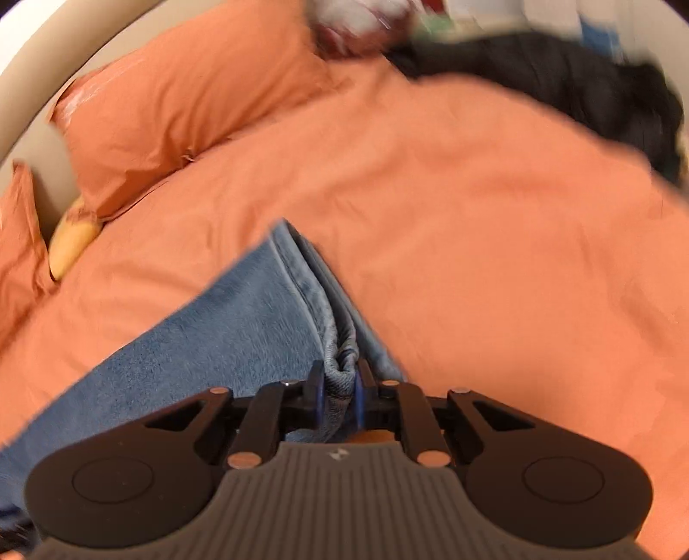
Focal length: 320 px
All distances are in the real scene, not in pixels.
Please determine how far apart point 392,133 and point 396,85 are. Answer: The 3D distance between point 392,133 and point 396,85 comes to 16.9 cm.
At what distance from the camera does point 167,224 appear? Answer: In camera coordinates, point 167,224 has a depth of 41.9 cm.
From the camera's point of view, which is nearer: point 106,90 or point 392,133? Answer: Between point 106,90 and point 392,133, the one more in the foreground is point 392,133.
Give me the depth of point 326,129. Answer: The photo places point 326,129 at a depth of 39.9 cm.
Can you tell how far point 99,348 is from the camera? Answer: From the look of it, point 99,348 is 33.3 cm from the camera.
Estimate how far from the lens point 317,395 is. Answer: From the viewpoint of this photo, point 317,395 is 9.6 cm away.
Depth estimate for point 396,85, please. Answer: The estimated depth of point 396,85 from the camera is 42.5 cm.
